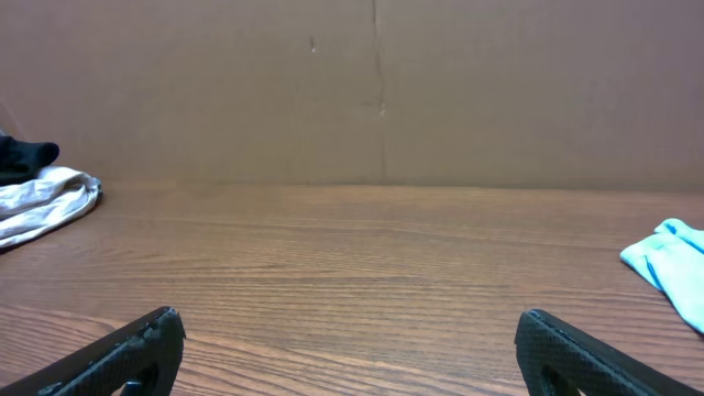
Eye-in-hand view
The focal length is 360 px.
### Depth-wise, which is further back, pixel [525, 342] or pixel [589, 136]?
Pixel [589, 136].

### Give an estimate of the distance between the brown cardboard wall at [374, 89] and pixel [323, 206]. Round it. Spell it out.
Twenty-one centimetres.

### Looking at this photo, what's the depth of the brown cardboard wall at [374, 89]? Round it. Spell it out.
Fifty-eight centimetres.

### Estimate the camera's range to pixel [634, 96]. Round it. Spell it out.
Fifty centimetres.

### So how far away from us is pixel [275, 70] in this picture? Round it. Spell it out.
Fifty-nine centimetres.

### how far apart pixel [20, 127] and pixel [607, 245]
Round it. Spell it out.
One hundred twelve centimetres.

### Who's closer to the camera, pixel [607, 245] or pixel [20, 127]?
Pixel [607, 245].

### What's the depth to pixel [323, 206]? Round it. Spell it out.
Fifty-nine centimetres.

